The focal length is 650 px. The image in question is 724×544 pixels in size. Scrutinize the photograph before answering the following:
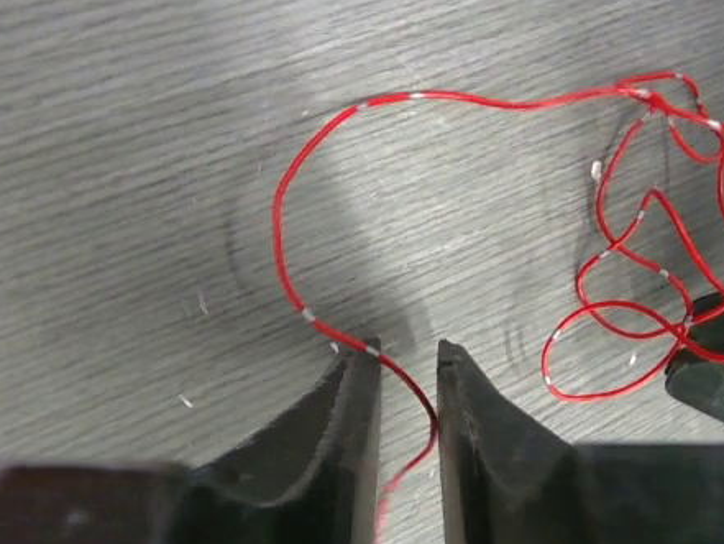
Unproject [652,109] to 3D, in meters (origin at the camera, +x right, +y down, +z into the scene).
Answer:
(0.076, -0.042, 0.162)

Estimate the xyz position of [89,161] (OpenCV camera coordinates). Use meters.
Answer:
(-0.050, -0.020, 0.123)

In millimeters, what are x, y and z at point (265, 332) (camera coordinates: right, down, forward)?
(-21, 13, 144)

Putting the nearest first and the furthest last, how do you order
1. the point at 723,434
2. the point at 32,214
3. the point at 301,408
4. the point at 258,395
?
the point at 301,408 → the point at 32,214 → the point at 258,395 → the point at 723,434

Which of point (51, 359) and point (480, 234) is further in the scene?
point (480, 234)

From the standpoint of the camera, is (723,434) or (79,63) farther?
(723,434)

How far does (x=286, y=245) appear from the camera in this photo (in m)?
0.140

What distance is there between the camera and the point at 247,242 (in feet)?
0.450

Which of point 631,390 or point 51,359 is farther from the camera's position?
point 631,390

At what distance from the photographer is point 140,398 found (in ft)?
0.458

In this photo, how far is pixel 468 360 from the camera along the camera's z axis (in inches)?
5.01

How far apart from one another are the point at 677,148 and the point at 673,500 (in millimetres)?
160

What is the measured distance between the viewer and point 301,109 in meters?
0.133

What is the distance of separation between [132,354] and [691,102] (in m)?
0.152

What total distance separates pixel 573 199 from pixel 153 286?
0.102 meters

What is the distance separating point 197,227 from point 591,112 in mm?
98

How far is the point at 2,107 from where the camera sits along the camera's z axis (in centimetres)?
11.6

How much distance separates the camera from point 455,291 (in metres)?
0.158

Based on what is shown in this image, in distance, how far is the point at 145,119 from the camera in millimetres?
124

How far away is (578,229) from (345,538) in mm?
119

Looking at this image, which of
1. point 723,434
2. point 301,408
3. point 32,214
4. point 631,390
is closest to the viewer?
point 301,408

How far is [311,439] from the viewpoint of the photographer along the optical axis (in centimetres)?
8.9

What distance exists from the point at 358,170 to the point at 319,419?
2.45 inches
